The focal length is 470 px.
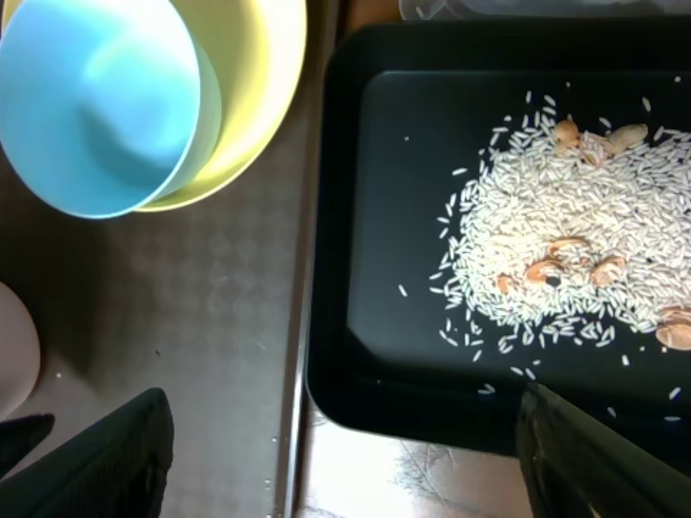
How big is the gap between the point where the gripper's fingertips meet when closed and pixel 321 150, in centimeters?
14.5

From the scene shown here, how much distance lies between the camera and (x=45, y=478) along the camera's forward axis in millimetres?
60

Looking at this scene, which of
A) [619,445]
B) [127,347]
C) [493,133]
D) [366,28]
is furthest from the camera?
[127,347]

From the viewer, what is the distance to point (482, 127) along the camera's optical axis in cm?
23.3

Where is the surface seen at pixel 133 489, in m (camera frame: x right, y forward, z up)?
(-0.038, 0.081, -0.041)

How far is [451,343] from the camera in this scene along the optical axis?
0.25 metres

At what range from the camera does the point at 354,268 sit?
0.836 feet

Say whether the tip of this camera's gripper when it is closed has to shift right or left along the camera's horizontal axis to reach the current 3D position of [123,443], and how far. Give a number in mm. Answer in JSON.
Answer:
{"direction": "left", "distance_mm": 34}

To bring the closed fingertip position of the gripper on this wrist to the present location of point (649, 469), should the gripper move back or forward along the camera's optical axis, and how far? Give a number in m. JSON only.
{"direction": "back", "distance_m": 0.033}

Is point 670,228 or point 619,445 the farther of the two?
point 670,228

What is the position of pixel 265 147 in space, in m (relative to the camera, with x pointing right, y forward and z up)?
(-0.044, 0.258, 0.062)

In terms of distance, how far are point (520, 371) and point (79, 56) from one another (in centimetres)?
29.8

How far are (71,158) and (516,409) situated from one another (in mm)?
280

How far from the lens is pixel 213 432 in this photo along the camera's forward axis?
284mm

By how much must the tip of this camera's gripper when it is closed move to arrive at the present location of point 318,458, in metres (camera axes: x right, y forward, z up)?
(-0.013, 0.179, -0.083)

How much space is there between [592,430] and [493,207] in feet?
0.57

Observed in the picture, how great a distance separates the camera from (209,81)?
22.4cm

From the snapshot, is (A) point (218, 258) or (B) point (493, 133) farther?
(A) point (218, 258)

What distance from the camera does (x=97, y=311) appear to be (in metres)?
0.29

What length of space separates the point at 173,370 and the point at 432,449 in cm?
16.1

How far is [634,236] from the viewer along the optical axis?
22.1cm

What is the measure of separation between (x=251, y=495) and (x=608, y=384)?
21.1cm

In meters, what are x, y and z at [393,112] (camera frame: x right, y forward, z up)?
(0.025, 0.242, 0.076)

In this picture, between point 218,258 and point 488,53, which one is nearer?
point 488,53

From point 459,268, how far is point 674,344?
0.346 ft

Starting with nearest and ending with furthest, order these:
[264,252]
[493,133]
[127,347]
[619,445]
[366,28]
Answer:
[619,445]
[366,28]
[493,133]
[264,252]
[127,347]

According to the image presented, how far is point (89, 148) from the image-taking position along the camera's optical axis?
0.27 m
